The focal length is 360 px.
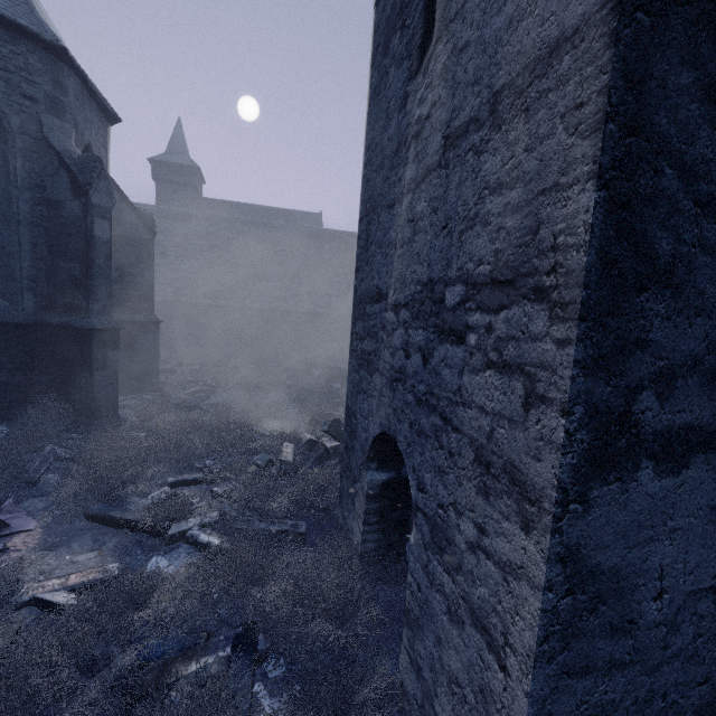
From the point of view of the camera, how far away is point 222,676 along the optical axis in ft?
8.36

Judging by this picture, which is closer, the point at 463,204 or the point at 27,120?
the point at 463,204

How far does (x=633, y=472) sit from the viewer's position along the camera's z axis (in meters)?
1.48

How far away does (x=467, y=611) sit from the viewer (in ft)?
6.27

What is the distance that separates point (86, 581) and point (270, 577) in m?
1.85

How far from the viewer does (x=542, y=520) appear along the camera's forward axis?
1443 mm

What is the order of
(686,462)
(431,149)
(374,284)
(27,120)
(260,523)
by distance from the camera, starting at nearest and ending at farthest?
1. (686,462)
2. (431,149)
3. (374,284)
4. (260,523)
5. (27,120)

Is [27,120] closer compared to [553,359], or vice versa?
[553,359]

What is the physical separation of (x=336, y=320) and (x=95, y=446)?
1626cm

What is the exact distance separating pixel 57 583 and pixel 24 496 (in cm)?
189

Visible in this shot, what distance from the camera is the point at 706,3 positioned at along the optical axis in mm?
1304

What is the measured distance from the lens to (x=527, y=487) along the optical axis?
153 cm

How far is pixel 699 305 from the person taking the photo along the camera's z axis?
4.82ft

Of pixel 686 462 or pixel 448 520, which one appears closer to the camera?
pixel 686 462

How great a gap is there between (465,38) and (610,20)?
3.97ft

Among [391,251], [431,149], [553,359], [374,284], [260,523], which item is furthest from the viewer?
[260,523]

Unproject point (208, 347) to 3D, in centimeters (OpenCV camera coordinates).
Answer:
(-832, -59, 1995)

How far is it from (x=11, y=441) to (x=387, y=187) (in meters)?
7.60

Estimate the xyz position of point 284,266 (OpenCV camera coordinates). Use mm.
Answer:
(-4701, -5850, 22969)

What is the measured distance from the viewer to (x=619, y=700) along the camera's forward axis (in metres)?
1.62

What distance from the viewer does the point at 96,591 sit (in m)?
3.26

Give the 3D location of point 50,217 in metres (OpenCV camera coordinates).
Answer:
(-5.96, -2.73, 6.95)

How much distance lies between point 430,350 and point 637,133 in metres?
1.48
